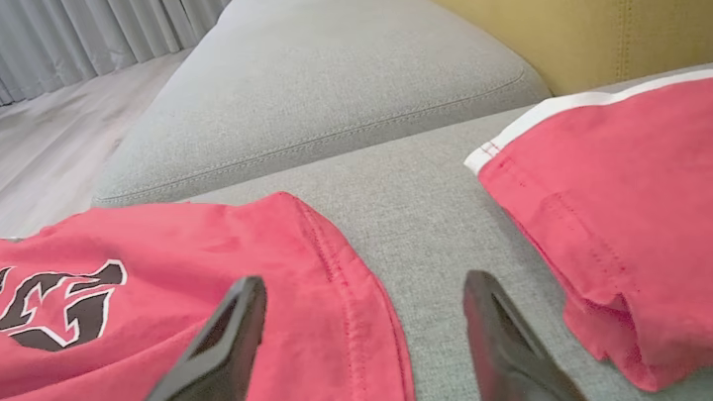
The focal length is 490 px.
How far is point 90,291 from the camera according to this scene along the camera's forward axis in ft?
0.817

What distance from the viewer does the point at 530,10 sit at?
60.2 centimetres

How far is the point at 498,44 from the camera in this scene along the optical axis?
0.618 metres

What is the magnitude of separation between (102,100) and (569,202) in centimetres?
297.4

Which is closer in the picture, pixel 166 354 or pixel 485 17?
pixel 166 354

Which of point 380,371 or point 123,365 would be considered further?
point 123,365

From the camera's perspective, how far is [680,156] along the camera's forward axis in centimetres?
18.8

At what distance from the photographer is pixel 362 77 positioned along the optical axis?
22.81 inches

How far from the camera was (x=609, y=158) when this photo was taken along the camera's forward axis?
0.197m

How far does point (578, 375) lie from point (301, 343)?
95 millimetres

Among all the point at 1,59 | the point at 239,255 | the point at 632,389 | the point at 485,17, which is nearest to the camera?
the point at 632,389

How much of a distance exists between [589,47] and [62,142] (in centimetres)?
226.2

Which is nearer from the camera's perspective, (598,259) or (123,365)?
(598,259)

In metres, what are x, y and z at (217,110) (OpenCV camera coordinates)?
(-0.168, -0.107, 0.605)

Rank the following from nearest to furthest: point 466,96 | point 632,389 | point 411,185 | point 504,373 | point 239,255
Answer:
point 504,373, point 632,389, point 239,255, point 411,185, point 466,96

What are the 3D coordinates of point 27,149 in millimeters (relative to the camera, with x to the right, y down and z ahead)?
(-1508, -234, 2250)

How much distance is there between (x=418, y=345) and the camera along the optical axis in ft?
0.582

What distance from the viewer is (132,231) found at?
28.3 cm

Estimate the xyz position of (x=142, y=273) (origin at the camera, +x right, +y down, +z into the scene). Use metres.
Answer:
(-0.113, 0.039, 0.255)

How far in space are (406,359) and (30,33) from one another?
4.004m

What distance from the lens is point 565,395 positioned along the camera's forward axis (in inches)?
2.88

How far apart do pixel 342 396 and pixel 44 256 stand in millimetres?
258

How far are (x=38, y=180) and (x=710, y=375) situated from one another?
82.94 inches
